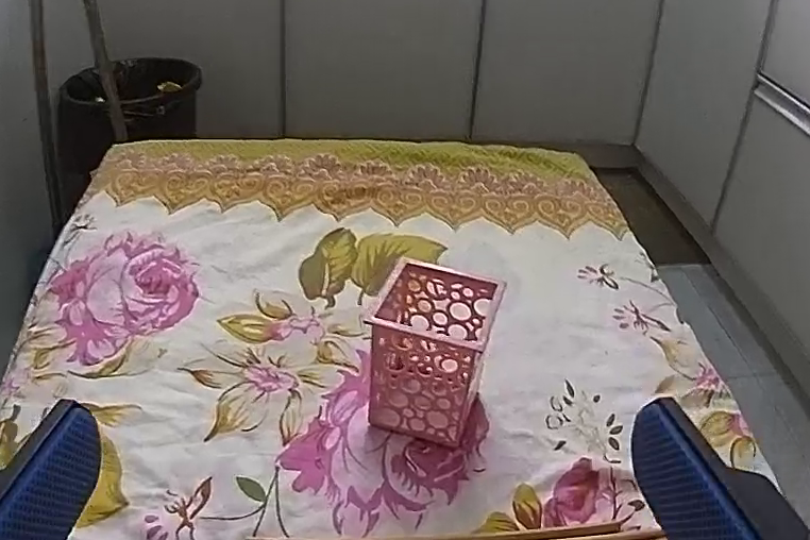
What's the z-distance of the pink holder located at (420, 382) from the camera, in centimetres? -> 42.3
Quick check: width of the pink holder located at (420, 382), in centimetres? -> 7.3
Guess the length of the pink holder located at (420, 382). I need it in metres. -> 0.120
